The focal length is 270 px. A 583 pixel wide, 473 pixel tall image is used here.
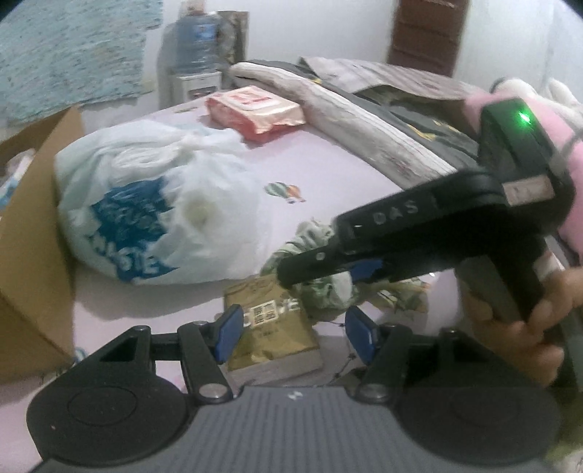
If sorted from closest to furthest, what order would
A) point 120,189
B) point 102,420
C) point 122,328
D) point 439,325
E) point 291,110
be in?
point 102,420, point 120,189, point 122,328, point 439,325, point 291,110

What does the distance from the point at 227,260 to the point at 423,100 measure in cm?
60.7

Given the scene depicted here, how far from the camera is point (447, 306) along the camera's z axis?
0.219 metres

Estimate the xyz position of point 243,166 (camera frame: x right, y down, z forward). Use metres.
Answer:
(-0.048, -0.070, 0.230)

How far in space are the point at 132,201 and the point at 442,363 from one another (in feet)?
0.612

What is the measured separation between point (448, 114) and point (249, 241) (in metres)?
0.638

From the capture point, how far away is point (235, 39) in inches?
53.04

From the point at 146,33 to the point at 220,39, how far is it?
19.29 inches

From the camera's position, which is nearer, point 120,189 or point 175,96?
point 120,189

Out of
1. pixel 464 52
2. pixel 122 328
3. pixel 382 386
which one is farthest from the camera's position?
pixel 464 52

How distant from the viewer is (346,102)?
1.277 ft

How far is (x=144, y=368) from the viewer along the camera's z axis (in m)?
0.064

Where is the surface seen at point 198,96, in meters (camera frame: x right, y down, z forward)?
(-0.608, -0.919, 1.416)

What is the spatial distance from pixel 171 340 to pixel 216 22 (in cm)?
178.5

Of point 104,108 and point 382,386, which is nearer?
point 382,386

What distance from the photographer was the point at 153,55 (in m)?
1.232

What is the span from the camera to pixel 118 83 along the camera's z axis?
1.196 metres

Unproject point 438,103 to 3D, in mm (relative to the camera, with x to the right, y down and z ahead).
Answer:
(342, -354, 547)

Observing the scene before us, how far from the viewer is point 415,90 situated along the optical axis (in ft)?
1.732

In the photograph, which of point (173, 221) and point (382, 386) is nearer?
point (382, 386)

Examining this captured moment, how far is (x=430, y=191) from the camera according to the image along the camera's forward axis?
86mm

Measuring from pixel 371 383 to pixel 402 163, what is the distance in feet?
1.045

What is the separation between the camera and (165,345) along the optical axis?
86mm
